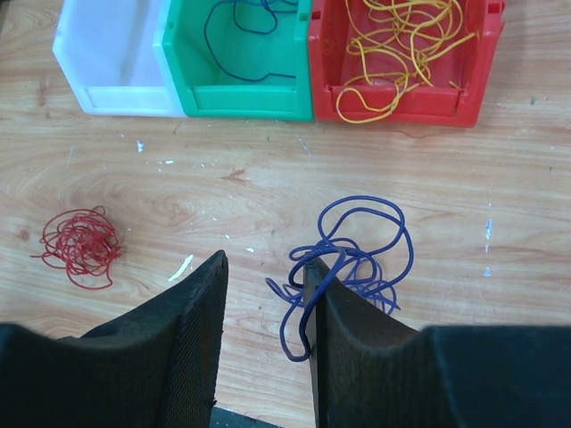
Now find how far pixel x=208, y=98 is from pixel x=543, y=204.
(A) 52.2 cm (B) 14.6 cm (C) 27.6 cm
C
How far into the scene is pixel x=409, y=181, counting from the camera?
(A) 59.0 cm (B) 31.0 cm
B
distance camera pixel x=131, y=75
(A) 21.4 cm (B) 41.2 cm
B
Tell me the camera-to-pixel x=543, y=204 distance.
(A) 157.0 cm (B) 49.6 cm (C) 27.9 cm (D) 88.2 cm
C
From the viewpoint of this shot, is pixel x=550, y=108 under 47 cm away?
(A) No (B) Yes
B
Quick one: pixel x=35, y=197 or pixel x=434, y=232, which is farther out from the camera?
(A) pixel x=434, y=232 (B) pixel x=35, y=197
B
